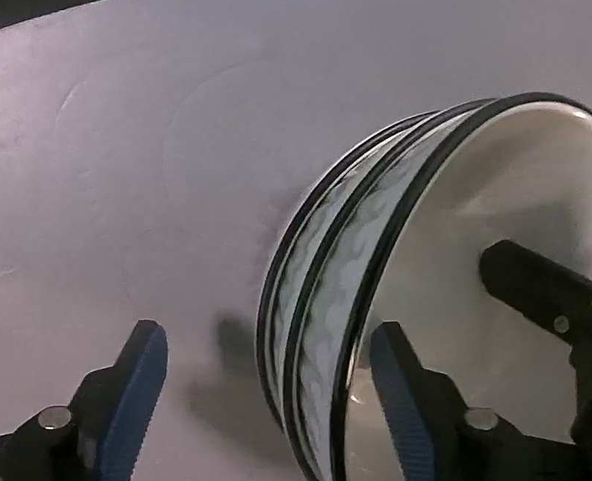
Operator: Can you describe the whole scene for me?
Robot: A stack of pale bowls with black rims and a textured white band is on a plain greyish surface. Black gripper fingers, some with blue-grey pads, come in from the bottom and right edges. A soft shadow falls on the surface beside the stack.
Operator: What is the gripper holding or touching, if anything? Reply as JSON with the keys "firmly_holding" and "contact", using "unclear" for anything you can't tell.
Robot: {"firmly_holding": "unclear", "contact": "unclear"}
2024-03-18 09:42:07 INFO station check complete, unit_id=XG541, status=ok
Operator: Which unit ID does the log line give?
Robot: The unit ID is XG541.
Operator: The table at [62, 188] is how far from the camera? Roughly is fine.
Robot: Somewhere near 14 centimeters.
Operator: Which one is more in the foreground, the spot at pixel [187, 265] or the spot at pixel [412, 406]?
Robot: The spot at pixel [412, 406], it seems.
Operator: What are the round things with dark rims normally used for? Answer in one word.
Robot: Eating
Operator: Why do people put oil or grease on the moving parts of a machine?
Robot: It reduces friction, so the parts move smoothly and wear out more slowly.
